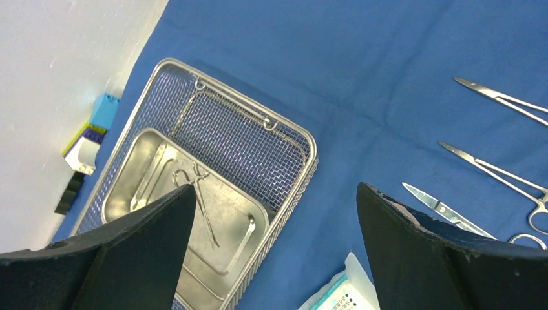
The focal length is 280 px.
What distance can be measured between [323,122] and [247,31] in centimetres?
18.0

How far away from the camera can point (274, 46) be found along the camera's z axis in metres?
0.384

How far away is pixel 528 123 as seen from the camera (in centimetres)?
27.1

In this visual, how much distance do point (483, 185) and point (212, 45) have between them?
39.1 cm

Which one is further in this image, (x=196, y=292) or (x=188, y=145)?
(x=188, y=145)

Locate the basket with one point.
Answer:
(291, 133)

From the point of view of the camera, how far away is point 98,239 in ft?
0.257

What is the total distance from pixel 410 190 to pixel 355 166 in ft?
0.208

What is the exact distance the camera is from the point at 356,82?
13.26 inches

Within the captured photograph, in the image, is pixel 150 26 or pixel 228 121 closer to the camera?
pixel 228 121

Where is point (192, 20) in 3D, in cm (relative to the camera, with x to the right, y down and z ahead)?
(-13.6, -21.5, 44.1)

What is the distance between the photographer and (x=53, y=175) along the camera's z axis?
1.592 feet

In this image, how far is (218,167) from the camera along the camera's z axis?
39.2cm

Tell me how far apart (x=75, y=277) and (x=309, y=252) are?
0.979ft

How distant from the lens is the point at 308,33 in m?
0.367

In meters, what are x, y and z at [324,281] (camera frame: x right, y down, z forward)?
(0.054, 0.146, 0.323)

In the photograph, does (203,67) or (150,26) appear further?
(150,26)

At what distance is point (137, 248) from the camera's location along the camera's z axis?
0.087m
